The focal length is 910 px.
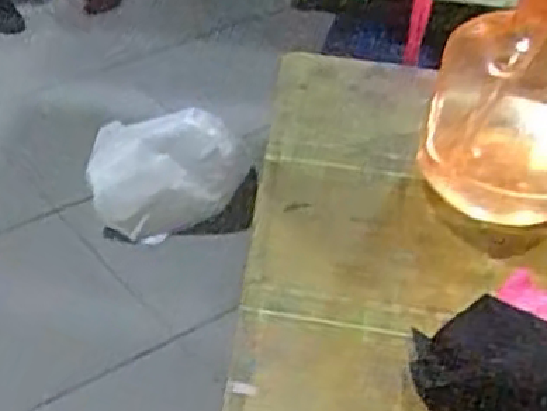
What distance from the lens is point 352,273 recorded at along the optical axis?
38.7 cm

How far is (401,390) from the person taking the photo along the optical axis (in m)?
0.342

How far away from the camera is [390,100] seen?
495 millimetres

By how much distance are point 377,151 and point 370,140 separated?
0.46 inches

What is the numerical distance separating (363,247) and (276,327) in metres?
0.065

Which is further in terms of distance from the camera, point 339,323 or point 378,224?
point 378,224

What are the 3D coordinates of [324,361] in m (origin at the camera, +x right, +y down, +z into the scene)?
(0.019, 0.059, 0.349)

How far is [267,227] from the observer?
39.8 cm

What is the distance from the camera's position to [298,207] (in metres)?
0.414

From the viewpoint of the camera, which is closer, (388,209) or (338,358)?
(338,358)

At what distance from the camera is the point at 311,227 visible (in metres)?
0.406

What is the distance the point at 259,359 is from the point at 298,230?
76 millimetres

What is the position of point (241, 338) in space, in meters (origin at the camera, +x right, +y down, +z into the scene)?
(-0.013, 0.051, 0.352)

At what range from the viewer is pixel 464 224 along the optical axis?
1.386 ft

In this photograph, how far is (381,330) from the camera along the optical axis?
0.366 meters

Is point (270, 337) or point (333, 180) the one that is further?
point (333, 180)

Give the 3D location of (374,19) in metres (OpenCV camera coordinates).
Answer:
(0.065, -0.122, 0.622)

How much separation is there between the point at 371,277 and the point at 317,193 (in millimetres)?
57

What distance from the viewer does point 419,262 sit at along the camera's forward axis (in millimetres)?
398

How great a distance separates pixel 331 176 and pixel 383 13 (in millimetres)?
213
